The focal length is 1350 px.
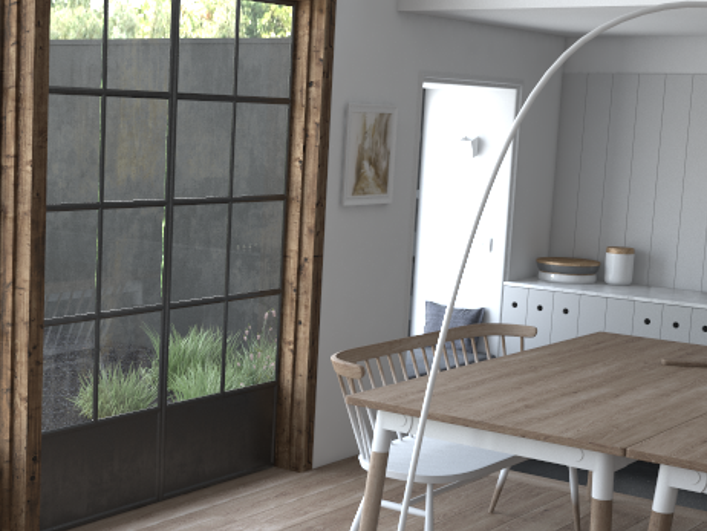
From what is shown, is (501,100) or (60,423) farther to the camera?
(501,100)

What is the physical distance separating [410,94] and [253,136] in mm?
1112

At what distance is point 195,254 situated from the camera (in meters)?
5.69

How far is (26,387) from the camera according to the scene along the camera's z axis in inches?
186

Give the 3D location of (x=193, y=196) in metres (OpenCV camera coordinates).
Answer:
(-0.67, -0.29, 5.64)

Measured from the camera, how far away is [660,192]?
7909 millimetres

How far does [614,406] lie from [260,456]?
2.22 meters

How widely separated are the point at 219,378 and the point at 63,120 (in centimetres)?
150

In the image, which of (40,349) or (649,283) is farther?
(649,283)

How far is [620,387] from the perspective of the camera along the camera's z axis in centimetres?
480

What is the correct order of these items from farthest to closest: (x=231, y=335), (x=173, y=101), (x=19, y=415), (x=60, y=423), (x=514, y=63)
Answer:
(x=514, y=63) > (x=231, y=335) > (x=173, y=101) > (x=60, y=423) > (x=19, y=415)

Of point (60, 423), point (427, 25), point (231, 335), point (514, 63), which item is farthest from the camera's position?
point (514, 63)

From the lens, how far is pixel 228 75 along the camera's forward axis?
5763 millimetres

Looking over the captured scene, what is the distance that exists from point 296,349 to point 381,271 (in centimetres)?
70

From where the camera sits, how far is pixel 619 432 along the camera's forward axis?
4.10m

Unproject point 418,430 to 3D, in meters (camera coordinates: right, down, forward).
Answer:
(0.19, 0.50, 4.13)

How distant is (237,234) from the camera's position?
5929mm

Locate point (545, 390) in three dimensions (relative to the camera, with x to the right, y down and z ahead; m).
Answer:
(0.64, 0.43, 4.67)

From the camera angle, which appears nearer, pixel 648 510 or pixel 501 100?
pixel 648 510

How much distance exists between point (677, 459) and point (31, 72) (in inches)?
97.0

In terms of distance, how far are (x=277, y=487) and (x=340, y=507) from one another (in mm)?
374

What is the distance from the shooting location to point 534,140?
7.96 meters

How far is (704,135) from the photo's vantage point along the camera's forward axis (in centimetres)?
776
